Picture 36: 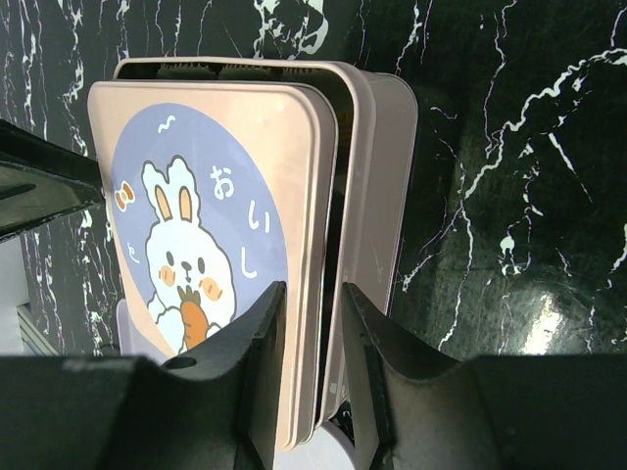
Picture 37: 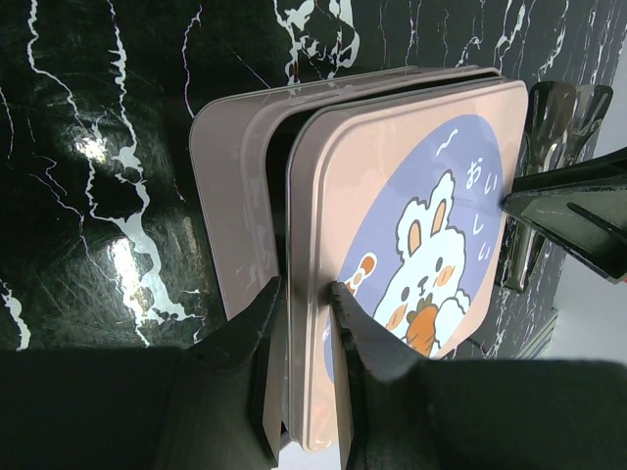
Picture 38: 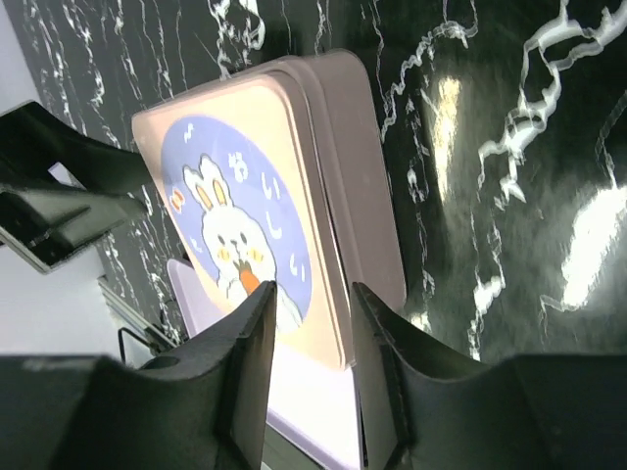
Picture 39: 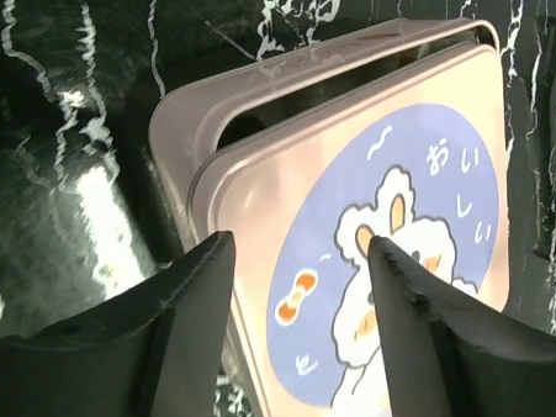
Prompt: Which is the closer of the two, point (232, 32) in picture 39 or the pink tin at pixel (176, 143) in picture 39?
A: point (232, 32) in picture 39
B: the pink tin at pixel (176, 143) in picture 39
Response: B: the pink tin at pixel (176, 143) in picture 39

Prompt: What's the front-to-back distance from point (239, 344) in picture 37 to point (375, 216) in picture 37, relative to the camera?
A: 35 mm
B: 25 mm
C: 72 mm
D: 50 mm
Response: C: 72 mm

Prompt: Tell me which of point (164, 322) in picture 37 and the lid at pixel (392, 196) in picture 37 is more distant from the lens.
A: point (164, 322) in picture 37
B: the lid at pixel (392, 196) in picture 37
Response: A: point (164, 322) in picture 37

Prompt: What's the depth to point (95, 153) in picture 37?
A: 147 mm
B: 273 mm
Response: A: 147 mm

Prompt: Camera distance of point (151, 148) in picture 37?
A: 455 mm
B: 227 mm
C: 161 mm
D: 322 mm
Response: C: 161 mm

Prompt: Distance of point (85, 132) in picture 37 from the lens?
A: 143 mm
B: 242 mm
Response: A: 143 mm

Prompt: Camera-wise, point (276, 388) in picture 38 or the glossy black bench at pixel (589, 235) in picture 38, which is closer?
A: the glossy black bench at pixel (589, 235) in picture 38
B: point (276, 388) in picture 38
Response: A: the glossy black bench at pixel (589, 235) in picture 38

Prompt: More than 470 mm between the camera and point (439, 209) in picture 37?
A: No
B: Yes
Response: A: No

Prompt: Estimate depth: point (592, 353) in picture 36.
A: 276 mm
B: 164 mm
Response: B: 164 mm

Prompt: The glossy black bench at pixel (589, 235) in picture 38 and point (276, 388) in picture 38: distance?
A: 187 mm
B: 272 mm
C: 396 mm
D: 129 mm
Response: C: 396 mm

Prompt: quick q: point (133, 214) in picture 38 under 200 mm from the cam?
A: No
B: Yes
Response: A: No

